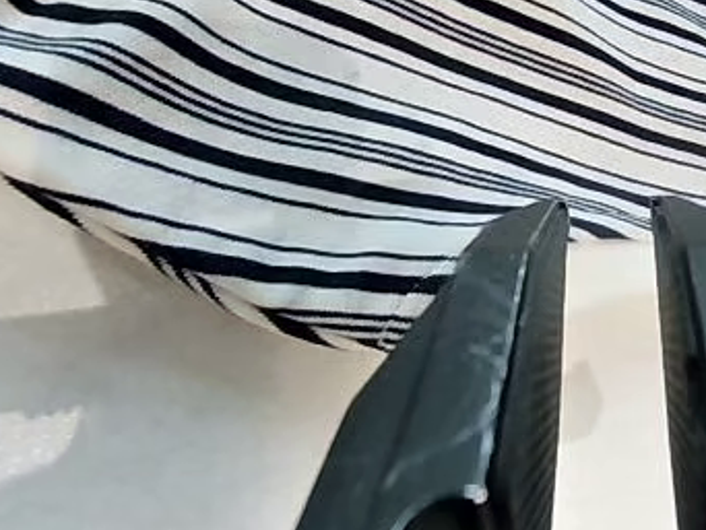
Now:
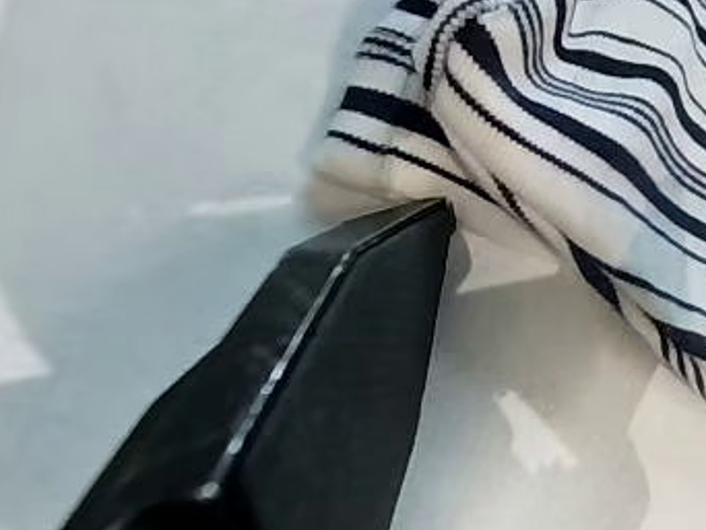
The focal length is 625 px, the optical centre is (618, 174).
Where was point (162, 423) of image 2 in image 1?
on the gripper
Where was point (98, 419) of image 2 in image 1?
out of view
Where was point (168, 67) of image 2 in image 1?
out of view
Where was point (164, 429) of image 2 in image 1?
on the gripper
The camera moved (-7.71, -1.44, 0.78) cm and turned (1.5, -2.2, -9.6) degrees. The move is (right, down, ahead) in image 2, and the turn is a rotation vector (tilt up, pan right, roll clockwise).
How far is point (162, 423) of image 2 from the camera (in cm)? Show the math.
Match in image 1: it moves with the camera, so can't triangulate
Estimated depth ≈ 5.5 cm
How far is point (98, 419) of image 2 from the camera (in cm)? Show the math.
Match in image 1: out of view, so can't triangulate
Estimated depth ≈ 8.0 cm
